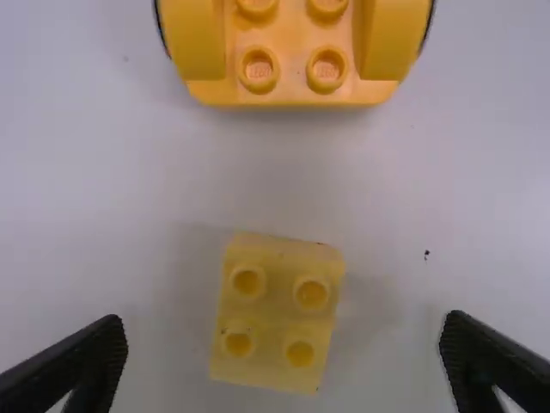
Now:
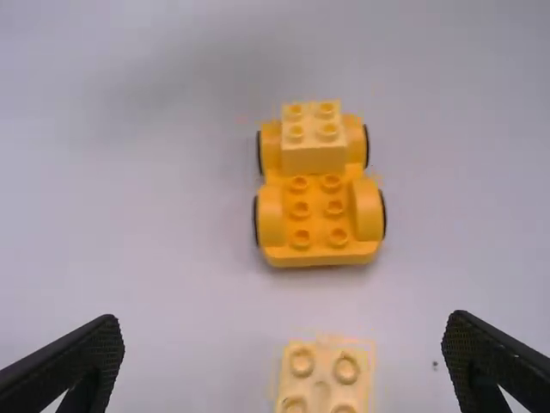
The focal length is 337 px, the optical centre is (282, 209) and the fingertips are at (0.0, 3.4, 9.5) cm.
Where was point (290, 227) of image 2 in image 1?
[235, 40]
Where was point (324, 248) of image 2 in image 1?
[300, 87]
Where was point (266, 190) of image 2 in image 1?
out of view
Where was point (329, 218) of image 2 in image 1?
[315, 22]
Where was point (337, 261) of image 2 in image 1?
[320, 107]
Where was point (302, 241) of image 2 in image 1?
[260, 73]
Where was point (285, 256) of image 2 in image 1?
[227, 102]
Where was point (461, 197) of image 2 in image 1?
out of view
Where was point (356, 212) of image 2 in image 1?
[370, 17]
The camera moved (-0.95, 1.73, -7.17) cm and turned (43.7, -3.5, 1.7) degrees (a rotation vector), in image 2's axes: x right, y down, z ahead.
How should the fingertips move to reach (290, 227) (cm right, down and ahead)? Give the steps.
In image 1: (235, 40)
Lens distortion: small
Without the rotation = (235, 40) rotated by (-43.7, 3.5, -1.7) degrees = (258, 314)
Parallax in y = 314 - 227 = 87 px
Pixels from centre = 314 - 209 = 105 px
Depth = (focal length * move down - pixels from centre * move ahead) / parallax = (337 * 1.73 - 105 * (-7.17)) / 87 = (583.01 - (-752.85)) / 87 = 1335.86 / 87 = 15.4 cm
Right of the camera = (x - centre x) * depth / focal length = (290 - 282) * 15.4 / 337 = 0.4 cm
Down from the camera = (y - centre y) * depth / focal length = (227 - 209) * 15.4 / 337 = 0.8 cm
From the fingertips = (right, down, depth) - fingertips = (0.4, 0.8, 15.4) - (0.0, 3.4, 9.5) = (0.4, -2.6, 5.9) cm
If I closed now, would that point be between the fingertips? no
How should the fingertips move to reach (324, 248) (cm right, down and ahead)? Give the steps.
In image 1: (300, 87)
Lens distortion: small
Without the rotation = (300, 87) rotated by (-43.7, 3.5, -1.7) degrees = (323, 357)
Parallax in y = 357 - 248 = 109 px
Pixels from centre = 357 - 209 = 148 px
Depth = (focal length * move down - pixels from centre * move ahead) / parallax = (337 * 1.73 - 148 * (-7.17)) / 109 = (583.01 - (-1061.16)) / 109 = 1644.17 / 109 = 15.1 cm
Right of the camera = (x - centre x) * depth / focal length = (324 - 282) * 15.1 / 337 = 1.9 cm
Down from the camera = (y - centre y) * depth / focal length = (248 - 209) * 15.1 / 337 = 1.7 cm
From the fingertips = (right, down, depth) - fingertips = (1.9, 1.7, 15.1) - (0.0, 3.4, 9.5) = (1.9, -1.7, 5.6) cm
If I closed now, would that point be between the fingertips? no
